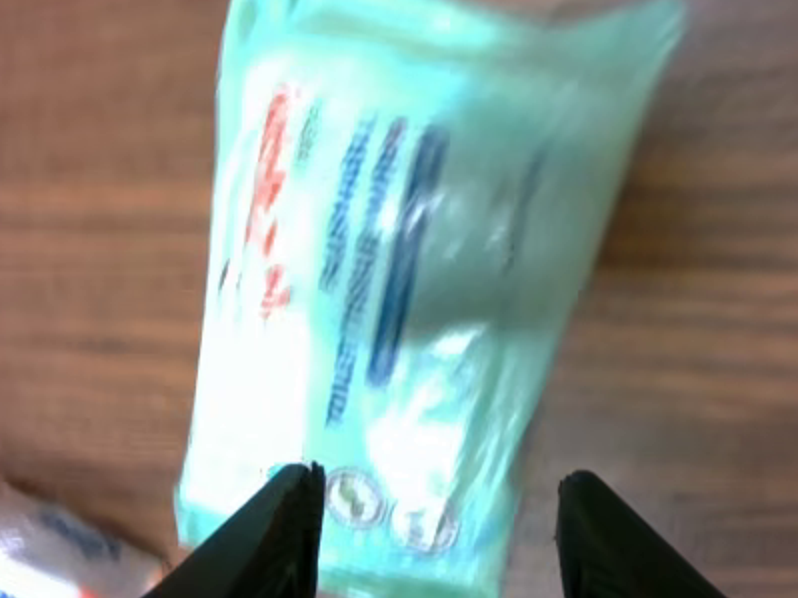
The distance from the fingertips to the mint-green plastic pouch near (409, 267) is 3.9 cm.
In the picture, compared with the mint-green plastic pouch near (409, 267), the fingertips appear lower.
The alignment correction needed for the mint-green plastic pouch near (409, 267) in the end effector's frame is 0.6 cm left and 2.4 cm up.
